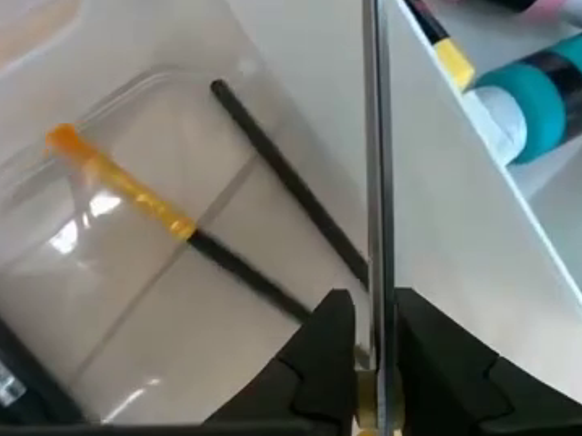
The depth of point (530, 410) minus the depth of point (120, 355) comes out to -4.0 inches.
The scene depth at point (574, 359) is 4.8 inches.
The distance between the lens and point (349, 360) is 2.9 inches.
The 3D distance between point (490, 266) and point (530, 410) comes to 2.8 inches.
